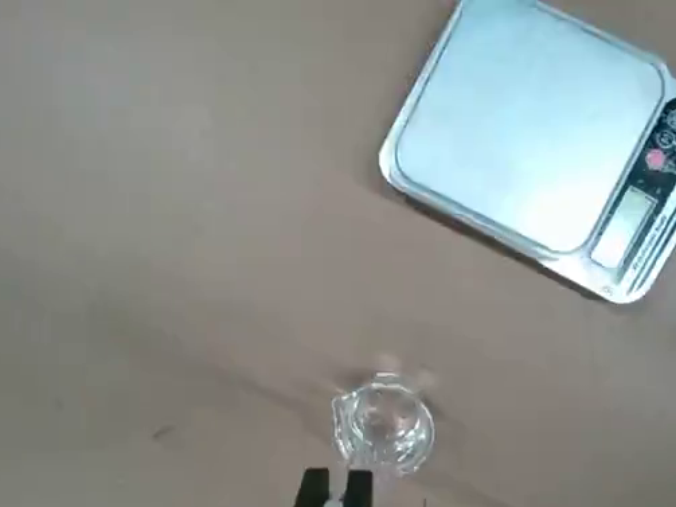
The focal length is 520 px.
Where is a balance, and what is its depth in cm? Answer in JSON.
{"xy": [543, 132], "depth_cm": 33.2}
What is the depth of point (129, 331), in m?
0.39
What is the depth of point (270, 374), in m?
0.39
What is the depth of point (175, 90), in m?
0.38
